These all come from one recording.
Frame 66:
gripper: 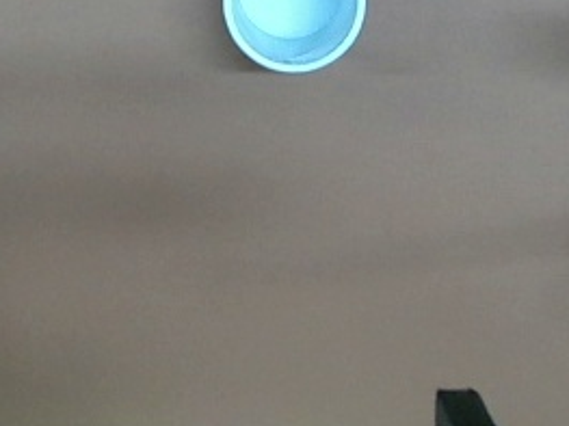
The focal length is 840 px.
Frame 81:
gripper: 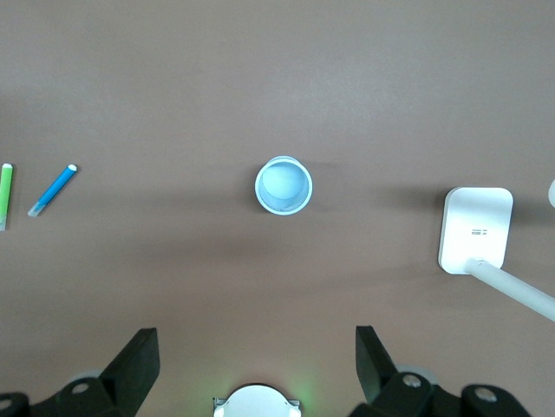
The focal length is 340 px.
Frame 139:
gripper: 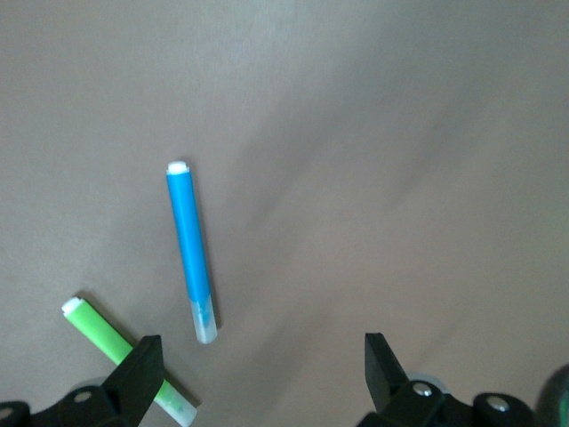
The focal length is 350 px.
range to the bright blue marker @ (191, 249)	23 centimeters
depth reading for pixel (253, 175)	24 centimeters
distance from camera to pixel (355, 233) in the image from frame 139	27 centimeters
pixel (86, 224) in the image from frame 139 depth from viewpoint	23 centimeters
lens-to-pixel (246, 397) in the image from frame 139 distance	28 centimeters
